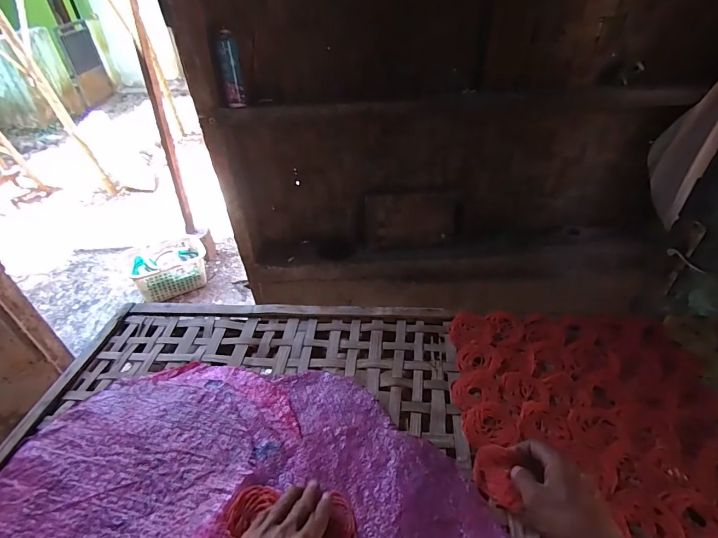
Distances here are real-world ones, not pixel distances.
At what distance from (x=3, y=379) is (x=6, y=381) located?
0.011 m

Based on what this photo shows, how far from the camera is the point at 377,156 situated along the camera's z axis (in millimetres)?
936

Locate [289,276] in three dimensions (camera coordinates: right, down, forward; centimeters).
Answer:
(-19.2, 2.0, 106.3)

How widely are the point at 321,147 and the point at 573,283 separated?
2.479ft

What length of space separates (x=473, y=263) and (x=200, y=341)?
0.715m

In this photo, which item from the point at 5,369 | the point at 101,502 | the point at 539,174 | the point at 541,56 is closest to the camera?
the point at 101,502

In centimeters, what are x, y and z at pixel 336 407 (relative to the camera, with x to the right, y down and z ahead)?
(-3.2, 20.1, 55.8)

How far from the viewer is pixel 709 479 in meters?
0.454

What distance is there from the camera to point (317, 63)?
825 mm

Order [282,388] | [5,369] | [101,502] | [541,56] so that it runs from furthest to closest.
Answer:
[5,369] > [541,56] > [282,388] > [101,502]

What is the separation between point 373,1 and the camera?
752 mm

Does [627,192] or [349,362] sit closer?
[349,362]

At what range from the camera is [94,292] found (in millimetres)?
2245

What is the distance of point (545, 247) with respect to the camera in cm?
103.1

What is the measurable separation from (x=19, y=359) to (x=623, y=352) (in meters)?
1.527

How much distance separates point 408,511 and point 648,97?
3.058 feet

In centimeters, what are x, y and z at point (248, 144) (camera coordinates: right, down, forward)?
(-25.9, -29.1, 90.2)

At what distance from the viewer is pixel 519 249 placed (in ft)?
3.390

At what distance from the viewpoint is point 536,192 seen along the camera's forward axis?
98.4 cm

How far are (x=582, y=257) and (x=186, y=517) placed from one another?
1033mm

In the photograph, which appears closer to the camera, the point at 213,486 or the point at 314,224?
the point at 213,486

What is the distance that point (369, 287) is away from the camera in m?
1.086

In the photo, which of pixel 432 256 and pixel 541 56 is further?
pixel 432 256
